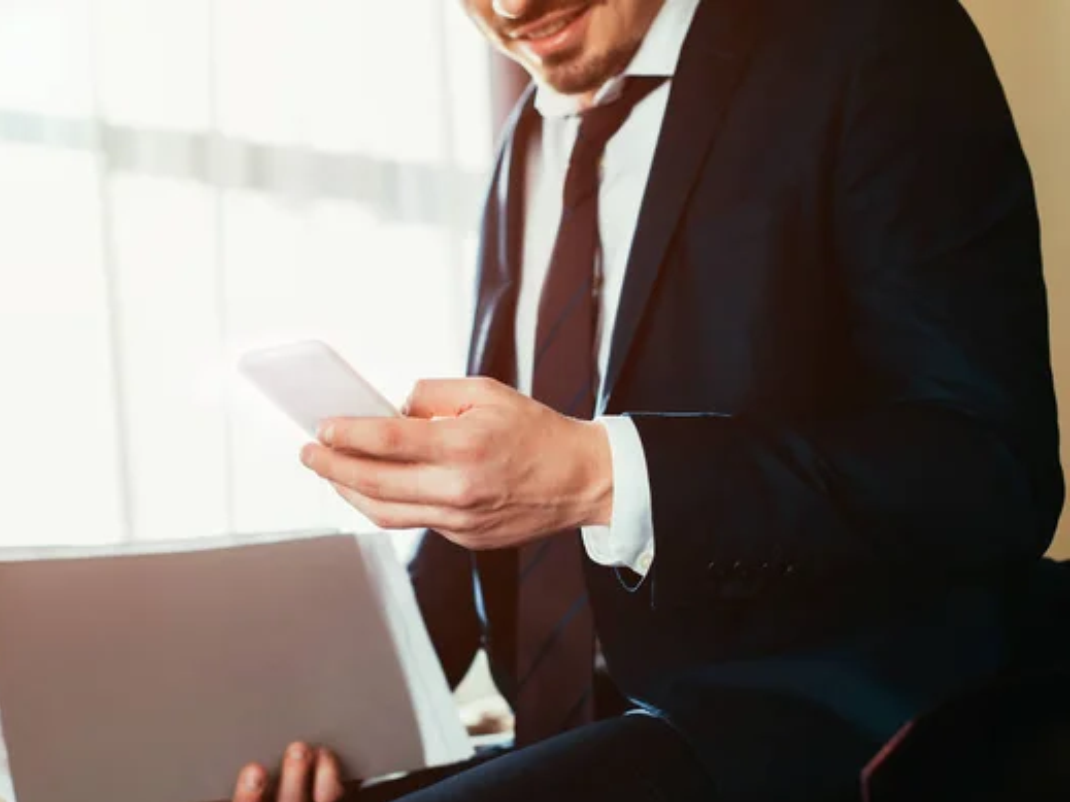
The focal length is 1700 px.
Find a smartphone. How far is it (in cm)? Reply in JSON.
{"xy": [314, 384], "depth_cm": 86.8}
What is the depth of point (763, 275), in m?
1.01
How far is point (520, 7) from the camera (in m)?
1.17
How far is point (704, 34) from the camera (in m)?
1.07
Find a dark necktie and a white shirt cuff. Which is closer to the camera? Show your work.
Dark necktie: at (565, 392), depth ≈ 108.9 cm
White shirt cuff: at (625, 504), depth ≈ 90.3 cm
Compare the depths: 90.3 < 108.9
Closer: white shirt cuff
